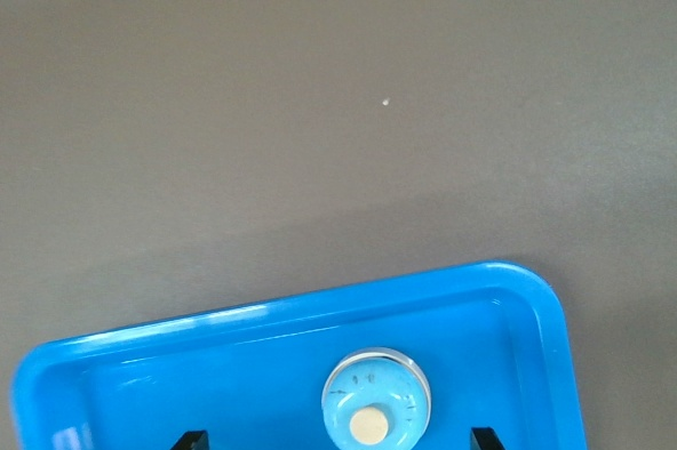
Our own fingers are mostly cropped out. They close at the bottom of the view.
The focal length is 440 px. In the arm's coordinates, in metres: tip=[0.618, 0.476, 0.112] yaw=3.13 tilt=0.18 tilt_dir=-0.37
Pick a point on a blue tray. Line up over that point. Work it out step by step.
Blue tray: pixel (103, 400)
Spot straight below the gripper: (371, 376)
Offset right in the picture ≈ -0.189 m
Offset up in the picture ≈ -0.030 m
Picture right, in the arm's axes = (cos(yaw), sin(yaw)) = (cos(3.13), sin(3.13)) = (-1.000, 0.012)
Picture up, in the arm's axes = (-sin(yaw), cos(yaw)) = (-0.012, -1.000)
Move = offset right * picture right + offset up * picture up = -0.189 * (-1.000, 0.012) + (-0.030) * (-0.012, -1.000) = (0.189, 0.028) m
New position = tip + move = (0.618, 0.476) + (0.189, 0.028) = (0.807, 0.504) m
Length of the move = sqrt(0.189^2 + 0.028^2) = 0.191 m
Already lined up (within 0.02 m)? 0.191 >= 0.02, so no
